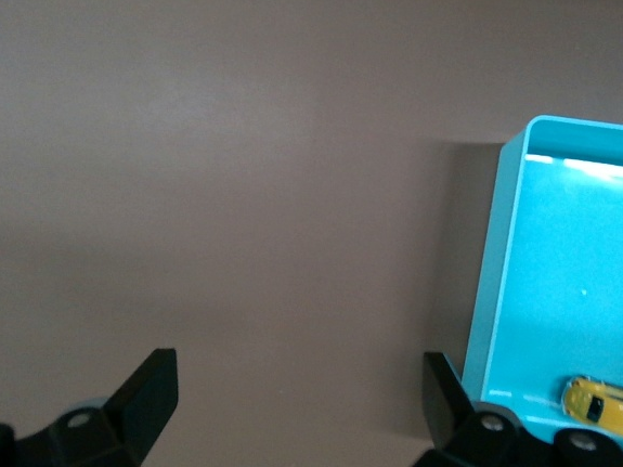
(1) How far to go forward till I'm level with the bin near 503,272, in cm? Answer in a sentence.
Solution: Only counting the approach direction, the bin near 503,272 is forward of the fingertip plane by 20.4 cm.
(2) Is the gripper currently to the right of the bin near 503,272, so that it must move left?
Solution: nope
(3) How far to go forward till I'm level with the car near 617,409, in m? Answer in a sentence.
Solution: Along where the gripper points, the separation between its tips and the car near 617,409 is 0.237 m.
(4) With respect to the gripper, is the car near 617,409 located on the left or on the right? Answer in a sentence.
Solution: Relative to the end effector, the car near 617,409 falls on the right.
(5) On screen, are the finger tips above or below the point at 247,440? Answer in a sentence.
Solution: In the image, the finger tips are above the point at 247,440.
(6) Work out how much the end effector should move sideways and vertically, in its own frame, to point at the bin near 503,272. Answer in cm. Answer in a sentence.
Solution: The in-plane displacement from the gripper axis to the bin near 503,272 amounts to 16.6 cm right and 2.1 cm down.
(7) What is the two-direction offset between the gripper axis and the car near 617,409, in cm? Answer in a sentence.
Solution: To line the gripper up with the car near 617,409 in its own frame, it should move 30.4 cm right and 17.3 cm down.
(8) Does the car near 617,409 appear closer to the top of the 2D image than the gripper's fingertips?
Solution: Nope.
